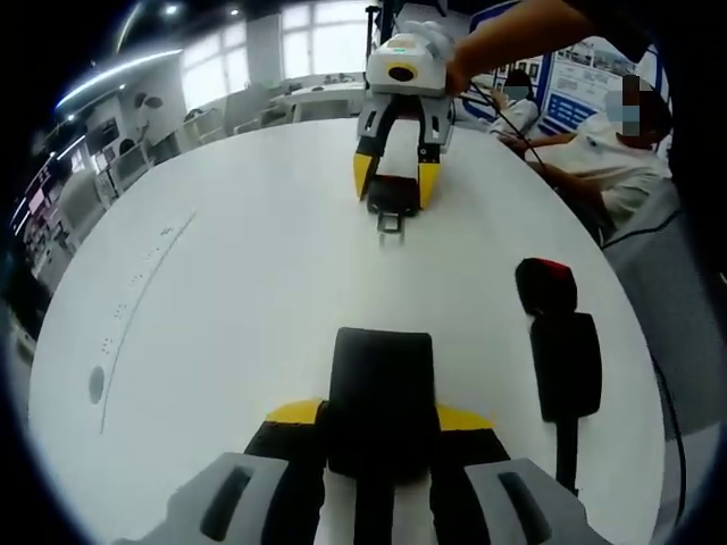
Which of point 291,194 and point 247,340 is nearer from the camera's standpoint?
point 247,340

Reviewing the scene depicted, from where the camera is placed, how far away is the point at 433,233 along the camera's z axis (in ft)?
0.71

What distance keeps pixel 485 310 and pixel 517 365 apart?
0.05 m

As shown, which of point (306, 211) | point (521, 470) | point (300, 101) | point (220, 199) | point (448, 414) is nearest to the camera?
point (521, 470)

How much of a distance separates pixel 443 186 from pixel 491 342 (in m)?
0.21

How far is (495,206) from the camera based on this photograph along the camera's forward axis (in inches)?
10.12

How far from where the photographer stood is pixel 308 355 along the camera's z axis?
0.14 metres

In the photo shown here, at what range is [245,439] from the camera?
109 mm

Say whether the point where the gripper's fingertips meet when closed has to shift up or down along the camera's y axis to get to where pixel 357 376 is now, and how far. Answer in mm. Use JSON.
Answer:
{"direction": "up", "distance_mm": 22}

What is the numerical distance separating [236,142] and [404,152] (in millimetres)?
459

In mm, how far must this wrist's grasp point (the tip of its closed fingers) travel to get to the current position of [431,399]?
30

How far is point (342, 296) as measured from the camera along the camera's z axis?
17.2cm

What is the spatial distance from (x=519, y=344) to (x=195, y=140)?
3982mm

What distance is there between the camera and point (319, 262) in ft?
0.63

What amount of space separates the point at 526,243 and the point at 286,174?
0.32m

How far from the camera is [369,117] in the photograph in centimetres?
21.0

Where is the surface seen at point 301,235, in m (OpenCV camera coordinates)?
(-0.067, -0.056, 0.213)

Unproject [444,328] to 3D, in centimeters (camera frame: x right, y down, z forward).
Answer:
(4.8, 2.3, 15.7)

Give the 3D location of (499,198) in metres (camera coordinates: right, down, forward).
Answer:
(0.167, -0.129, 0.271)

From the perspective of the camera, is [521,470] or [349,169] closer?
[521,470]

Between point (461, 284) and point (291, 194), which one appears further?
point (291, 194)

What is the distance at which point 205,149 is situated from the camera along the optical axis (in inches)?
19.08

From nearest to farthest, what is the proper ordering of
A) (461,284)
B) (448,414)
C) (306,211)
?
(448,414) < (461,284) < (306,211)

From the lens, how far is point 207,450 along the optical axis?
100 millimetres

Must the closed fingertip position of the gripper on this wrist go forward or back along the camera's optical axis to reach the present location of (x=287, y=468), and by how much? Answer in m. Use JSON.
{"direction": "back", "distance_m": 0.059}

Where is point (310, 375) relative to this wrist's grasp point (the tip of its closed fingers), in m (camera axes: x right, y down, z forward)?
(-0.042, -0.010, 0.021)

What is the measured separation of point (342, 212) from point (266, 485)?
0.23 m
